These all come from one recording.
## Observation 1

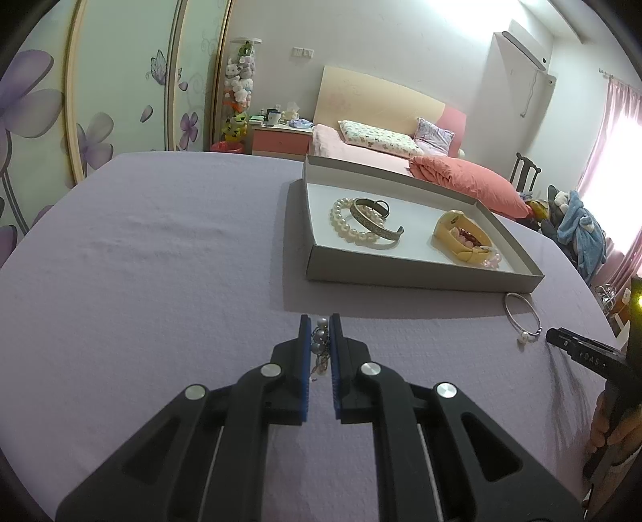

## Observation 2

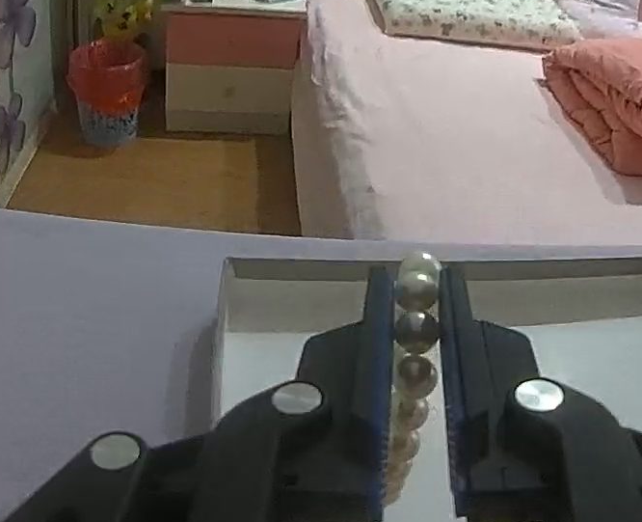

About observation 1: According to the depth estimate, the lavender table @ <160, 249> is 7 inches from the camera.
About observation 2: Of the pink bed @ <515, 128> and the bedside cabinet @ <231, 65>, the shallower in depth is the pink bed.
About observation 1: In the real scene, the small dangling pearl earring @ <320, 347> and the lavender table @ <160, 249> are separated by 7 inches, point to point.
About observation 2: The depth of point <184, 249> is 15 inches.
